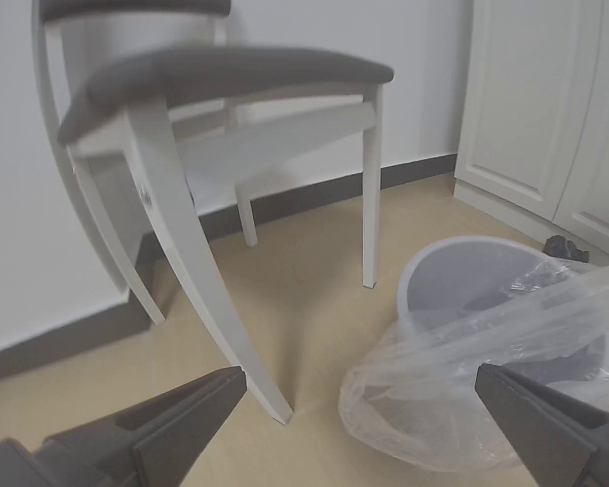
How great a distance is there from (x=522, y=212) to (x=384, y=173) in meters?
0.535

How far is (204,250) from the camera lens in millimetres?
182

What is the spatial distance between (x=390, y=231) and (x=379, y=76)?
51.3cm

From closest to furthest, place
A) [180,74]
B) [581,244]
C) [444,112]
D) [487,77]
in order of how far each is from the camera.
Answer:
[180,74] < [581,244] < [487,77] < [444,112]

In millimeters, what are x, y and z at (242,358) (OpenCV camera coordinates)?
(-64, 112, 242)

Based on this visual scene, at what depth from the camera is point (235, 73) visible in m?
0.134

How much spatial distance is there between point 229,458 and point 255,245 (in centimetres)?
54.2

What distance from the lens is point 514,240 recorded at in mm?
619

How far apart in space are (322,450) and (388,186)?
3.074ft

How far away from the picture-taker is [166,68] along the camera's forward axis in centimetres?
10.7

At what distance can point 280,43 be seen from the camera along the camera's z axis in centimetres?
60.6

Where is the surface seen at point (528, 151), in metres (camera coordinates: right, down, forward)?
(0.629, -0.274, 0.529)

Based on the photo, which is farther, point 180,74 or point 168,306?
point 168,306

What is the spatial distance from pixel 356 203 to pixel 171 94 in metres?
0.852

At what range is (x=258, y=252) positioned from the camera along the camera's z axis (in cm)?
72.6

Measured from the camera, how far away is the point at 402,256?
2.082 ft

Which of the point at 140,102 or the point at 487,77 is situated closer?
the point at 140,102

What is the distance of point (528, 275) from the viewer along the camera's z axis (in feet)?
0.800

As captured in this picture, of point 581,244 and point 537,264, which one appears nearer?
point 537,264

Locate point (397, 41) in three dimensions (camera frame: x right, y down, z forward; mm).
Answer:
(289, -705, 698)

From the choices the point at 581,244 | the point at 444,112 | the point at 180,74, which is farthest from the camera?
the point at 444,112

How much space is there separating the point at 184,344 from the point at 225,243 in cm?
35.7

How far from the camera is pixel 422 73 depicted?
794 millimetres
